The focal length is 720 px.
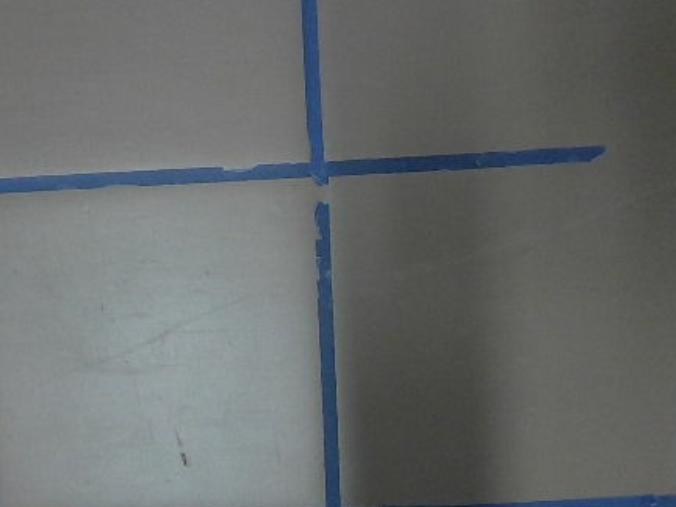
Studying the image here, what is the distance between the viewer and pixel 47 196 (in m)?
0.471

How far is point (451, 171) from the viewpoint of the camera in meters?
0.482

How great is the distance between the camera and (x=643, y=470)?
19.96 inches

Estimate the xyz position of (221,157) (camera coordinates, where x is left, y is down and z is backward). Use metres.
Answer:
(0.077, -0.063, -0.474)

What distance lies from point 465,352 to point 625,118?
0.183m

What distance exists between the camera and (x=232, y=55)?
468 millimetres

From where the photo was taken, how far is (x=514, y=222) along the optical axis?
1.596 feet

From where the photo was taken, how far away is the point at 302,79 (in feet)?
1.547

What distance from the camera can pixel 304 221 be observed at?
0.480 meters

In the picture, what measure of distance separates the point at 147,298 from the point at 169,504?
0.147 m

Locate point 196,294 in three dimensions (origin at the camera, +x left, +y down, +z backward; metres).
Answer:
(0.095, 0.028, -0.481)

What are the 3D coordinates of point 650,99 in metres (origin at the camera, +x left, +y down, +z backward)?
(-0.199, -0.099, -0.483)

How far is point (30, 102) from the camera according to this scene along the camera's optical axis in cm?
46.4

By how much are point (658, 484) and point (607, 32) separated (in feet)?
0.998

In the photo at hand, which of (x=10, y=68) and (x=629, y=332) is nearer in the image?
(x=10, y=68)

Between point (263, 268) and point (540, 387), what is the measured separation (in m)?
0.203

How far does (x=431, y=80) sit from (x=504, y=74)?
47 millimetres

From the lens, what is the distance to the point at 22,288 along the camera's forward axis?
1.559 ft

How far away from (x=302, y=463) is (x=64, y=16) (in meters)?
0.337
